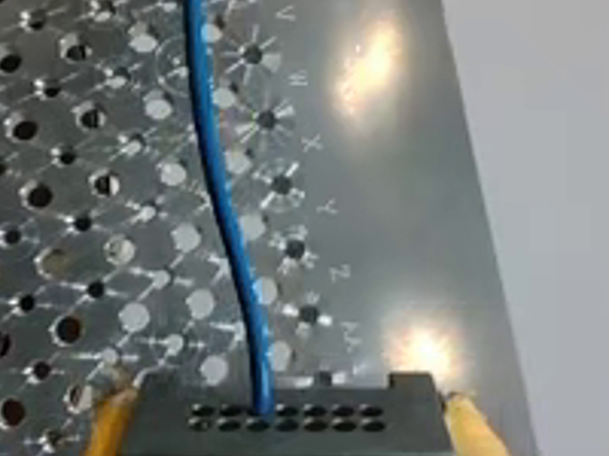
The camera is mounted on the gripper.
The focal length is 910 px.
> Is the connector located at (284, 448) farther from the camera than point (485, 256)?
No.
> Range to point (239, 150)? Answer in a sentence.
The depth of point (239, 150) is 0.274m.
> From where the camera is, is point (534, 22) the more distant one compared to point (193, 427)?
Yes.
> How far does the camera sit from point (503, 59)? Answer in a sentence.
From the lens, point (503, 59) is about 0.305m away.
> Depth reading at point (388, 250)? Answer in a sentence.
The picture puts point (388, 250) at a depth of 0.279m.
